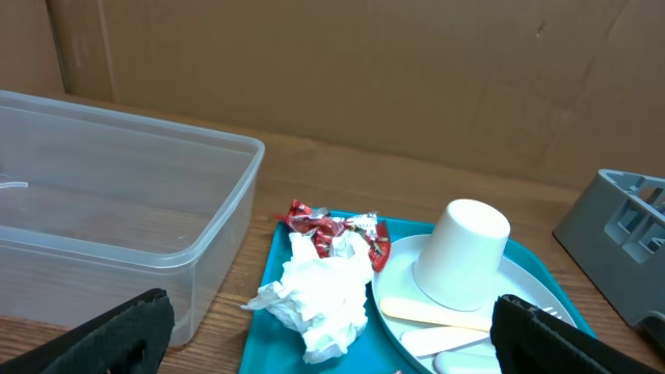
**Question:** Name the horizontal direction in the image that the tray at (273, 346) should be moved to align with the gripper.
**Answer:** Right

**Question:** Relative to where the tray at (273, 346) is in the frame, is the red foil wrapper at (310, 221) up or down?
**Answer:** Up

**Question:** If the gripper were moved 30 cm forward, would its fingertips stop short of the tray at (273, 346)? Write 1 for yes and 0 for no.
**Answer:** 0

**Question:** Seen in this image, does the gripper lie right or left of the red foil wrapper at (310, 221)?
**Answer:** Right

